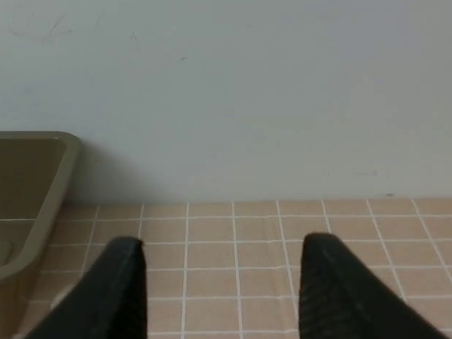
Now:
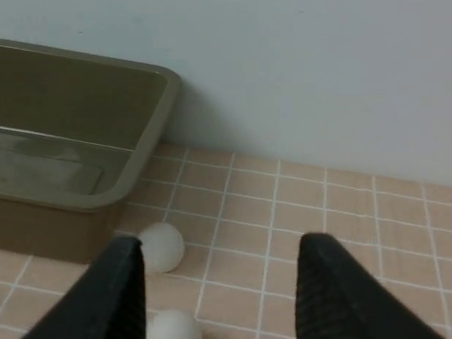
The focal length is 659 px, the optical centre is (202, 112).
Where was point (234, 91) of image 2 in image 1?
[132, 144]
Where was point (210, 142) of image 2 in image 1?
[119, 198]
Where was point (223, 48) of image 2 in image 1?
[115, 105]
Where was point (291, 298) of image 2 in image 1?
[211, 332]
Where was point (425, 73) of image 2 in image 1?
[303, 99]
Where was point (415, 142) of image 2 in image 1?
[308, 164]
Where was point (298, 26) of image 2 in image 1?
[181, 74]
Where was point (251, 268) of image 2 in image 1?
[170, 311]
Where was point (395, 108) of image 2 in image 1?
[283, 136]
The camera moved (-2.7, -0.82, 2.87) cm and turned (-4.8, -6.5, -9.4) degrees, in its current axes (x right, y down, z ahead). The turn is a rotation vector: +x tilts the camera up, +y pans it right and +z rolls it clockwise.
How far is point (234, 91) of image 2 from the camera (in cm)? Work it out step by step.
In image 1: (132, 144)
Lens distortion: small
Corrected for the turn = (132, 144) rotated by (4.8, 6.5, 9.4) degrees = (207, 83)
Parallax in x = 207 - 234 = -27 px
Pixels from centre = 207 - 202 = 5 px
Depth = (focal length × move right - pixels from centre × move ahead) / parallax = (659 × (-2.7) - 5 × 2.87) / (-27) = (-1779.3 - 14.35) / (-27) = -1793.65 / (-27) = 66.4 cm
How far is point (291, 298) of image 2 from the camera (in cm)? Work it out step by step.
In image 1: (211, 332)
Lens distortion: small
Corrected for the turn = (211, 332) rotated by (4.8, 6.5, 9.4) degrees = (254, 278)
Parallax in x = 254 - 291 = -37 px
Pixels from centre = 254 - 202 = 52 px
Depth = (focal length × move right - pixels from centre × move ahead) / parallax = (659 × (-2.7) - 52 × 2.87) / (-37) = (-1779.3 - 149.24) / (-37) = -1928.54 / (-37) = 52.1 cm
